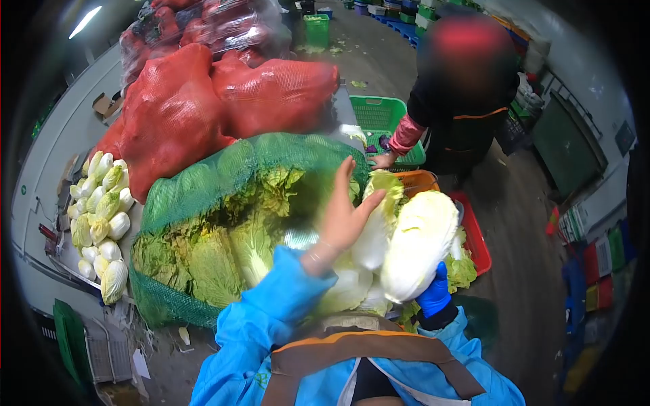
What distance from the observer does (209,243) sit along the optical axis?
406 mm

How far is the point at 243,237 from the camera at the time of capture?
51.1cm

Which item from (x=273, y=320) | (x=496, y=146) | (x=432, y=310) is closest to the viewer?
(x=273, y=320)

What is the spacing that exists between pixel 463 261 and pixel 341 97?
92.0 centimetres

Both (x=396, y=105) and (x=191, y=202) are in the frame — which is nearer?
(x=191, y=202)

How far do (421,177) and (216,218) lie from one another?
93.0cm

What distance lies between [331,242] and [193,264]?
0.355 metres

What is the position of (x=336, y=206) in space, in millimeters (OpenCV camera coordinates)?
(14, 11, 291)

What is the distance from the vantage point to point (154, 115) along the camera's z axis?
0.415m

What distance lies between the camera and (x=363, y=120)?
4.831 feet

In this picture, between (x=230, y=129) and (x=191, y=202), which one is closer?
(x=191, y=202)

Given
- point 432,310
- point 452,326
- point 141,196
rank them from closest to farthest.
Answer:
point 452,326, point 432,310, point 141,196

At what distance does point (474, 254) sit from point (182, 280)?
1.626 metres

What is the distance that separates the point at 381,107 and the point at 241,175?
1247 millimetres

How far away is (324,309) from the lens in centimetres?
46.1

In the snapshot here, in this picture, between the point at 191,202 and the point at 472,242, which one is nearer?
the point at 191,202

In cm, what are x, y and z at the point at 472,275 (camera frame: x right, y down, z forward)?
(60.2, 31.7, 66.7)

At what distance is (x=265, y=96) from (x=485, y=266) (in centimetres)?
152.9

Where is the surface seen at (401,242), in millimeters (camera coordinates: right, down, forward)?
(105, 63, 278)

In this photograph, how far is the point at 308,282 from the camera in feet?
0.798

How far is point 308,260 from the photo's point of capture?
27.4 cm

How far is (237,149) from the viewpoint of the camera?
21.38 inches

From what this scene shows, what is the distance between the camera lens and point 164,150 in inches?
18.67
